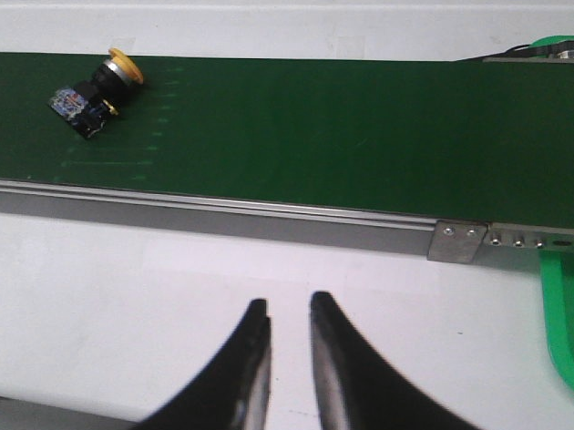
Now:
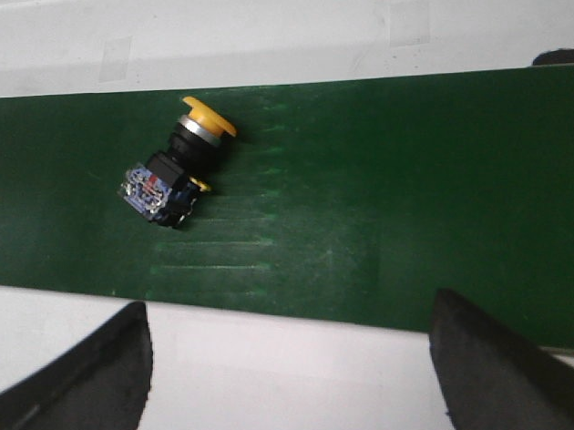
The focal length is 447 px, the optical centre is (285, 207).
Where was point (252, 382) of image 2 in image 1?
[204, 283]
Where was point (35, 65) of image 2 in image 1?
[47, 48]
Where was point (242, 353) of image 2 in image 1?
[198, 263]
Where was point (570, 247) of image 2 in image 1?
[440, 161]
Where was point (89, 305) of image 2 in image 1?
[65, 226]
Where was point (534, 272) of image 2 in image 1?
[417, 175]
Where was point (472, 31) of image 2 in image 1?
[391, 58]
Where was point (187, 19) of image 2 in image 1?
[183, 31]
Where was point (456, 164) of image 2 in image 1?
[372, 112]
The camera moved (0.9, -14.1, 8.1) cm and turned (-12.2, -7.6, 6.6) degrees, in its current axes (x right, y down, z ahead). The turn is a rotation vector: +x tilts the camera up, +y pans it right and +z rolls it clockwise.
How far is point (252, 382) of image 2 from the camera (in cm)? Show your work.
In image 1: (204, 283)
Lens distortion: small
With the camera's turn undone = (204, 283) rotated by (12.2, 7.6, -6.6) degrees = (269, 192)
Parallax in y = 192 - 382 = -190 px
Pixels from centre = 192 - 207 = -15 px
Depth = (focal length * move down - pixels from centre * move ahead) / parallax = (447 * (-14.1) - (-15) * 8.1) / (-190) = (-6302.7 - (-121.5)) / (-190) = -6181.2 / (-190) = 32.5 cm
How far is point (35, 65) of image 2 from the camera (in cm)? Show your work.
In image 1: (47, 48)
Lens distortion: small
With the camera's turn undone = (47, 48) rotated by (12.2, 7.6, -6.6) degrees = (78, -27)
Parallax in y = -27 - 65 = -92 px
Pixels from centre = -27 - 207 = -234 px
Depth = (focal length * move down - pixels from centre * move ahead) / parallax = (447 * (-14.1) - (-234) * 8.1) / (-92) = (-6302.7 - (-1895.4)) / (-92) = -4407.3 / (-92) = 47.9 cm
